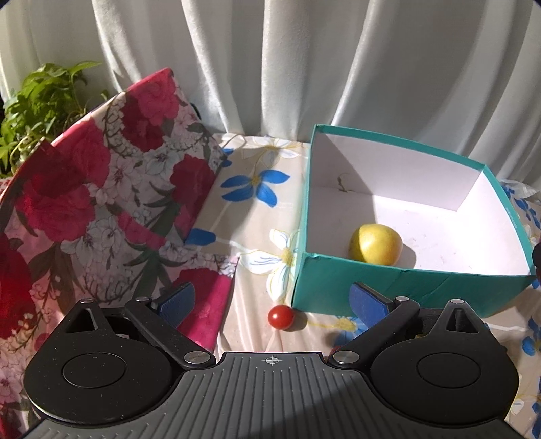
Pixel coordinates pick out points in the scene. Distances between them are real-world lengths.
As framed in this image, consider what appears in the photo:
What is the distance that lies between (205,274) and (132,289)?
91 millimetres

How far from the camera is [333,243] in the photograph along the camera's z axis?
0.318 metres

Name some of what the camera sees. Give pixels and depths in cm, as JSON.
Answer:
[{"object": "small tomato", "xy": [281, 316], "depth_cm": 23.7}, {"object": "teal box", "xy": [406, 282], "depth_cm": 18.1}, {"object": "yellow fruit", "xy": [375, 243], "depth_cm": 25.6}, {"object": "flowered cloth", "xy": [257, 216], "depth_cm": 34.8}]

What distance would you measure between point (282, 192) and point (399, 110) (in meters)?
0.276

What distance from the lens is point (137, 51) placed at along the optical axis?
0.349 m

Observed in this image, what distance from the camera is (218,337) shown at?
236 millimetres

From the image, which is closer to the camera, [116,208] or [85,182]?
[85,182]

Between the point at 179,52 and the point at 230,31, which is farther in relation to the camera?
the point at 179,52

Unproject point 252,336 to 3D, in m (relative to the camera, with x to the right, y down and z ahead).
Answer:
(-0.018, 0.116, 0.240)

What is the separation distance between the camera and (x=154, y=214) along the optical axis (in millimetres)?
290

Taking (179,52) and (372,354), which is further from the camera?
(179,52)

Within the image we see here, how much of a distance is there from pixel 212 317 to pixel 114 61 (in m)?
0.506

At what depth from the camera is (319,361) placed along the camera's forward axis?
5.8 centimetres

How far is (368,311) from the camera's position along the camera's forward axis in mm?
111

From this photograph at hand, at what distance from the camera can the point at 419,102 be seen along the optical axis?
0.373 meters

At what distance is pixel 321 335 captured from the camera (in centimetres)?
24.1

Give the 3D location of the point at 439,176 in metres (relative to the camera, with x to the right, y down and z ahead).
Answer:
(0.259, -0.071, 0.320)

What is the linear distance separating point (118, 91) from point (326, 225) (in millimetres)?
515
